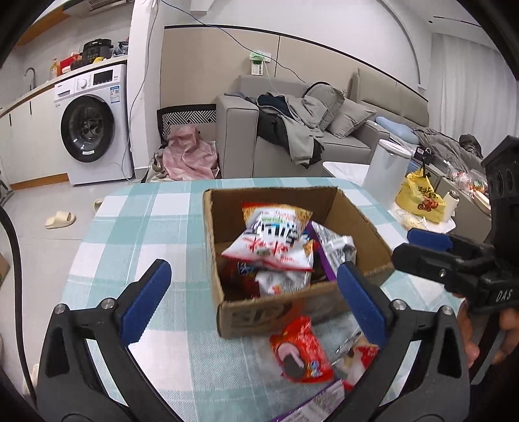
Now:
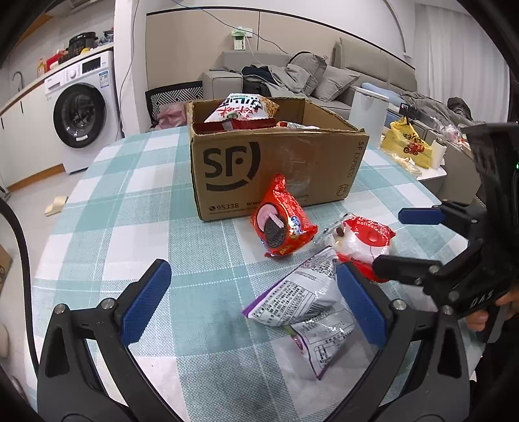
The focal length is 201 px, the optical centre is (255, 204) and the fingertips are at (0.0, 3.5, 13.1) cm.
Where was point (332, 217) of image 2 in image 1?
[345, 330]
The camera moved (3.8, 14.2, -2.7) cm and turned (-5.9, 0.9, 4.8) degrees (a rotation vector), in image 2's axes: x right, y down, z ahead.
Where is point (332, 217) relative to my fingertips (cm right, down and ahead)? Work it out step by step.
Same point in image 1: (345, 330)
Lens distortion: too large to triangulate
Depth ~ 27.1 cm
Right of the camera ~ 11.0 cm
Down from the camera ~ 1.9 cm
Offset = (right, down, depth) - fingertips = (11.0, 1.9, 27.1) - (0.0, 3.5, 13.1) = (11.0, -1.6, 14.0) cm
Between the fingers? no
